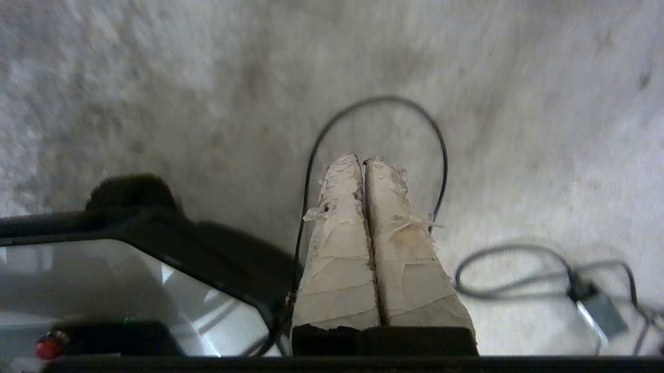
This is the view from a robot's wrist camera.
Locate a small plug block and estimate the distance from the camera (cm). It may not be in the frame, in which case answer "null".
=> column 596, row 305, 59.0 centimeters
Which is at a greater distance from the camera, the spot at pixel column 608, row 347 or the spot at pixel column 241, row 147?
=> the spot at pixel column 608, row 347
